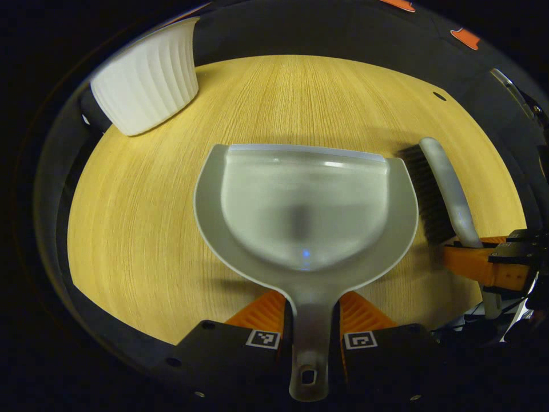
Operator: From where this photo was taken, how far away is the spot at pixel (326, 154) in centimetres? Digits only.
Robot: 16.6
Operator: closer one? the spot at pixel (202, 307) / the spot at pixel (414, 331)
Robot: spot at pixel (414, 331)
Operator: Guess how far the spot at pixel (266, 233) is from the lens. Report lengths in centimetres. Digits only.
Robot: 16.0
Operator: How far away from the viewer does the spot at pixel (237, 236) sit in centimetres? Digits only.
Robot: 15.9
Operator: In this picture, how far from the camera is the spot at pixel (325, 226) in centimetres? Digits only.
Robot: 15.7
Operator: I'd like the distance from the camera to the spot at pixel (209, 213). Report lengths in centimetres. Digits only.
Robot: 15.1
